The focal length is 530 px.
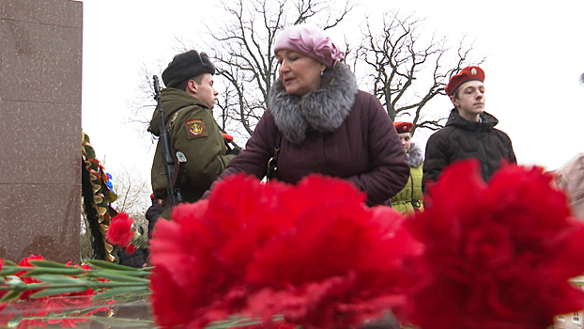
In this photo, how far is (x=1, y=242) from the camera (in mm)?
4484

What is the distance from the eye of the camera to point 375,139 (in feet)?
7.52

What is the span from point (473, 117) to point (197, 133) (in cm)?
205

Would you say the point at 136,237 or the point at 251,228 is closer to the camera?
the point at 251,228

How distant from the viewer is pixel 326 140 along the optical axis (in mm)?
2311

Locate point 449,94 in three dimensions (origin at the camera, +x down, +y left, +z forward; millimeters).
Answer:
(-560, -1260, 4258)

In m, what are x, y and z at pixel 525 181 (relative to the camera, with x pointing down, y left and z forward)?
(0.01, -0.15, 0.34)

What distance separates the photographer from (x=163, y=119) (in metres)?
3.79

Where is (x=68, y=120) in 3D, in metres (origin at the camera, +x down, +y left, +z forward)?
(-0.41, 2.09, 4.96)

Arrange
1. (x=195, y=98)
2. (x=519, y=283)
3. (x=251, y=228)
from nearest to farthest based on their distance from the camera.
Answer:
(x=519, y=283)
(x=251, y=228)
(x=195, y=98)

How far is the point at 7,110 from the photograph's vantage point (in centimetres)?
471

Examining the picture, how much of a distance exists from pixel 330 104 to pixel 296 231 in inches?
75.2

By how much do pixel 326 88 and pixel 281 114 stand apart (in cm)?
23

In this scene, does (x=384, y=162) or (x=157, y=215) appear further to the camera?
(x=157, y=215)

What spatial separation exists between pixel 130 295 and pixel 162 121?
3251 mm

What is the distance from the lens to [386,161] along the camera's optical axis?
87.8 inches

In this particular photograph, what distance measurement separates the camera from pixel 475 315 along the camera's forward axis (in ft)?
1.07

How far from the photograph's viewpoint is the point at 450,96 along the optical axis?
168 inches

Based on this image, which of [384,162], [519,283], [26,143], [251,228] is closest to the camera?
[519,283]

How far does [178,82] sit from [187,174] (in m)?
0.83

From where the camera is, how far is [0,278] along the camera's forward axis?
1.73 feet

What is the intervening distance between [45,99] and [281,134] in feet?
11.0

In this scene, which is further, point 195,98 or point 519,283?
point 195,98
